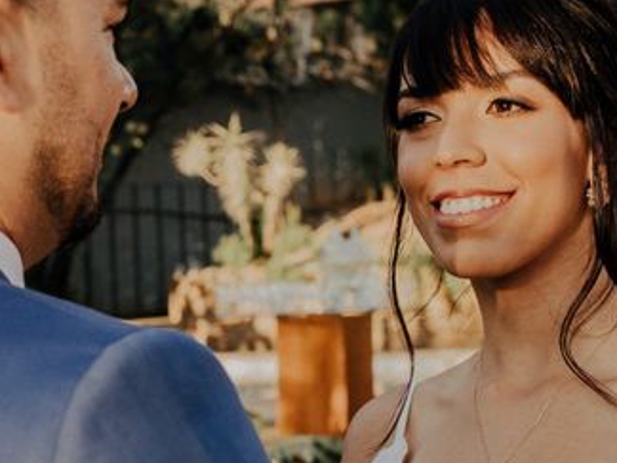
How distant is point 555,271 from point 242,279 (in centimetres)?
1595

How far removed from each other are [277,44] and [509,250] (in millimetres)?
23303

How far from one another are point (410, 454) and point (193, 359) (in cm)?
166

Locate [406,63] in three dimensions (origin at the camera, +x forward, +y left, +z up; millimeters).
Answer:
(2538, -181, 310)

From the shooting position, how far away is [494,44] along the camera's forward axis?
2420 mm

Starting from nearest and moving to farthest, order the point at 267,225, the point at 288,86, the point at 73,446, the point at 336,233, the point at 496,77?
1. the point at 73,446
2. the point at 496,77
3. the point at 336,233
4. the point at 267,225
5. the point at 288,86

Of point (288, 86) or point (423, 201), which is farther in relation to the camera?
point (288, 86)

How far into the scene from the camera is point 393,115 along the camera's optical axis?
8.58ft

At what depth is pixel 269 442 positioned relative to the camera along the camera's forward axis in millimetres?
6613

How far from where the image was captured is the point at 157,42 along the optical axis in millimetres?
23161

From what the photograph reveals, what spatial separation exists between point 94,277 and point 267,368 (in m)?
10.4

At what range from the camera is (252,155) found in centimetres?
2125

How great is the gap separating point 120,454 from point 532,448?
1543mm

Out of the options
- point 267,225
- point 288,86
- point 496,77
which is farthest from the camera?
point 288,86

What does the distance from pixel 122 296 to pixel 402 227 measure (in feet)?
71.7

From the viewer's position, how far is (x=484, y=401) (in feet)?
8.43

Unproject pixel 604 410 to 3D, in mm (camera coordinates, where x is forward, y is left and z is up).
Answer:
(2312, -503, -305)

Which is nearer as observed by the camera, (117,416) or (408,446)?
(117,416)

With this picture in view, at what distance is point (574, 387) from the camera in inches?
94.3

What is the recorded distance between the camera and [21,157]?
1.15 metres

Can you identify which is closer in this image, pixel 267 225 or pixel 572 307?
pixel 572 307

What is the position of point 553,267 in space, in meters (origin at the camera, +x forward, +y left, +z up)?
(2.46, -0.44, -0.07)

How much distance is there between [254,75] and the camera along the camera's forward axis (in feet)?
86.4
